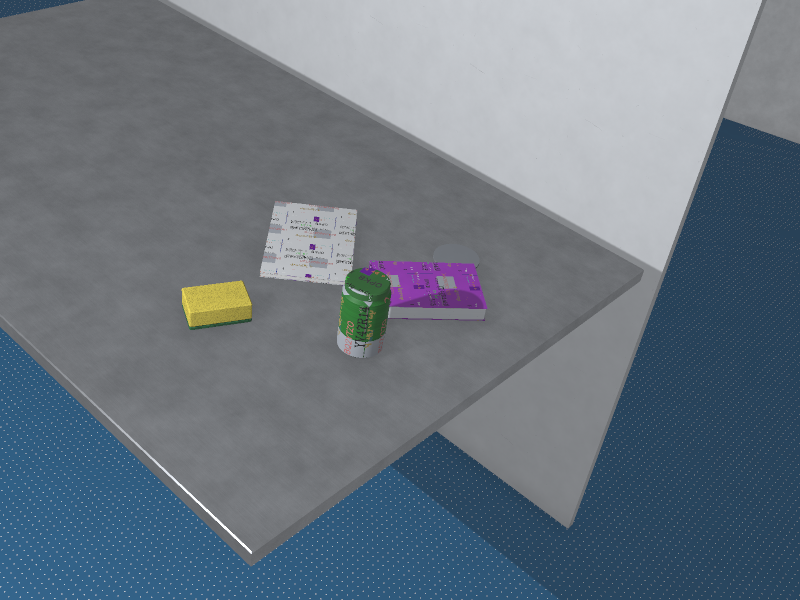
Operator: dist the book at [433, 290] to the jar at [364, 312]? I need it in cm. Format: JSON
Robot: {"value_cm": 22}
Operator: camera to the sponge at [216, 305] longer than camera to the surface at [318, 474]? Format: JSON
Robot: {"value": true}
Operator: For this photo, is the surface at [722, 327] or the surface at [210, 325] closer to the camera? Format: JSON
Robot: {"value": "surface at [210, 325]"}
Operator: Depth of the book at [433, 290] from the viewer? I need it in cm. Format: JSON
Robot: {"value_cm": 159}
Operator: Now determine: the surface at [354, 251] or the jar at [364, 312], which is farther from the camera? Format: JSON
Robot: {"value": "surface at [354, 251]"}
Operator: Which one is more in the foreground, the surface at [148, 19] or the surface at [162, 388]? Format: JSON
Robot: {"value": "surface at [162, 388]"}
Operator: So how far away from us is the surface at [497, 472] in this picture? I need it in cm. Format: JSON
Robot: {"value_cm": 241}
